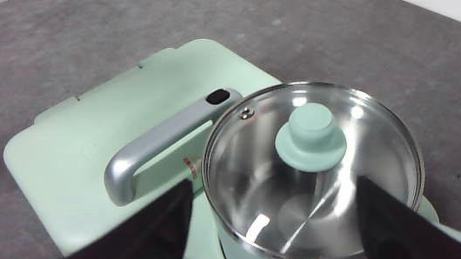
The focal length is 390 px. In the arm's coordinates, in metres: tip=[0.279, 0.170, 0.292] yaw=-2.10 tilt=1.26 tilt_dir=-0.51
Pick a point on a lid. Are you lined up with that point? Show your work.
Lid: pixel (313, 171)
Where the gripper would land if it went straight down: below the image
Error right in the image: about 0.021 m
Error up in the image: about 0.091 m
Image right, in the arm's axes = (cos(yaw), sin(yaw)) = (cos(-2.10), sin(-2.10)) = (-0.505, -0.863)
Image up, in the arm's axes = (-sin(yaw), cos(yaw)) = (0.863, -0.505)
Move = error right * image right + error up * image up = 0.021 * (-0.505, -0.863) + 0.091 * (0.863, -0.505) = (0.068, -0.064) m
New position = tip + move = (0.279, 0.170) + (0.068, -0.064) = (0.347, 0.106) m
Distance to move = sqrt(0.068^2 + (-0.064)^2) = 0.093 m
Lined up (within 0.02 m)? 0.093 >= 0.02, so no
